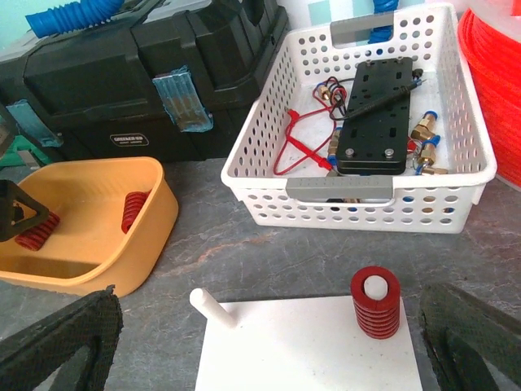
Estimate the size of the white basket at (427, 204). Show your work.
Real size ≈ 20.8 cm
Edges: (227, 160), (480, 110)
Size in pixels = sqrt((480 - 227)^2 + (160 - 110)^2) = 258 px
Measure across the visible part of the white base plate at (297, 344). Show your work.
Real size ≈ 15.6 cm
Edges: (203, 343), (411, 343)
Size in pixels = 411 - 203 = 208 px
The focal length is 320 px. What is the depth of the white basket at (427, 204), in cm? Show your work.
Depth = focal length * real size / size in pixels = 320 * 20.8 / 258 = 25.8 cm
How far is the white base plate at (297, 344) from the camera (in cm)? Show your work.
Depth = focal length * real size / size in pixels = 320 * 15.6 / 208 = 24.0 cm
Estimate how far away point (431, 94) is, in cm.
38.7
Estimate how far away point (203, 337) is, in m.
0.28
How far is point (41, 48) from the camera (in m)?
0.39
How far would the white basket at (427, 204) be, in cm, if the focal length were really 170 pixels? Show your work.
Depth = focal length * real size / size in pixels = 170 * 20.8 / 258 = 13.7 cm
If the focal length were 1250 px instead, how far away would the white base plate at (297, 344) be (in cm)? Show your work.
Depth = focal length * real size / size in pixels = 1250 * 15.6 / 208 = 93.8 cm
